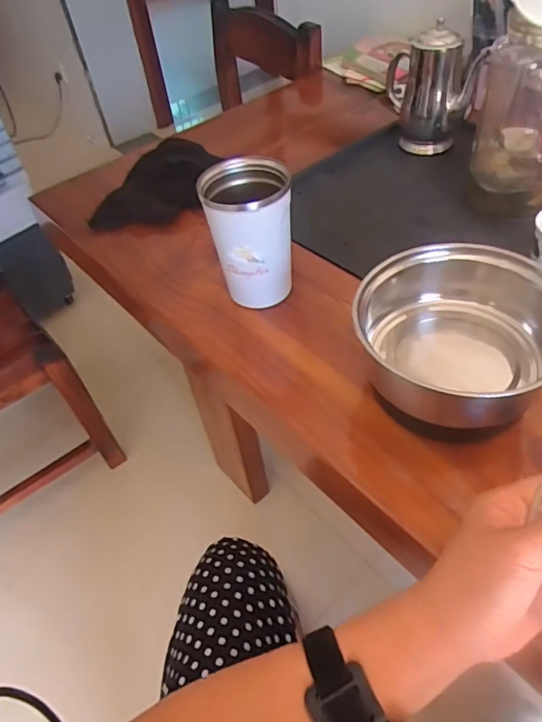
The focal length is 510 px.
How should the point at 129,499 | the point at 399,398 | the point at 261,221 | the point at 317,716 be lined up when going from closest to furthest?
the point at 317,716
the point at 399,398
the point at 261,221
the point at 129,499

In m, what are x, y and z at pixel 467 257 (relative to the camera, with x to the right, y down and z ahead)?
(0.149, -0.079, 0.384)

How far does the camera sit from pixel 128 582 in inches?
45.10

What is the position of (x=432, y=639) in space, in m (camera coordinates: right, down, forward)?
(0.087, 0.150, 0.272)

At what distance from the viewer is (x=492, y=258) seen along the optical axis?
14.93 inches

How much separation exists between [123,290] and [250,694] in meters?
0.424

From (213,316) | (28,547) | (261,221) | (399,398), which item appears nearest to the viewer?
(399,398)

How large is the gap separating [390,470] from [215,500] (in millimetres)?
909

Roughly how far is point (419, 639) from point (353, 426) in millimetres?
176

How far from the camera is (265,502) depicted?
43.40 inches

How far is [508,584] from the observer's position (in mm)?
271

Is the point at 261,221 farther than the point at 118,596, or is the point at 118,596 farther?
the point at 118,596

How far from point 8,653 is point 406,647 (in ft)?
3.471

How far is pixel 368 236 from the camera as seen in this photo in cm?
60.7

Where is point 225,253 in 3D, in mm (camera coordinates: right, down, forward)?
(-43, -101, 475)

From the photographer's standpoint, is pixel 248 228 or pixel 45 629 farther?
pixel 45 629

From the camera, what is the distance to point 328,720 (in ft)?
0.862

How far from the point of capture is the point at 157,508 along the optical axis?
119.1 centimetres

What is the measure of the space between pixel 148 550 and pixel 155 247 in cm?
81.3

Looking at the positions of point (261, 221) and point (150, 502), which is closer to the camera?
point (261, 221)

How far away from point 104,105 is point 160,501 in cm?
180.2

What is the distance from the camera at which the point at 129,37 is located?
7.006 ft

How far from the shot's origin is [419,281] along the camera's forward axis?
1.299 ft
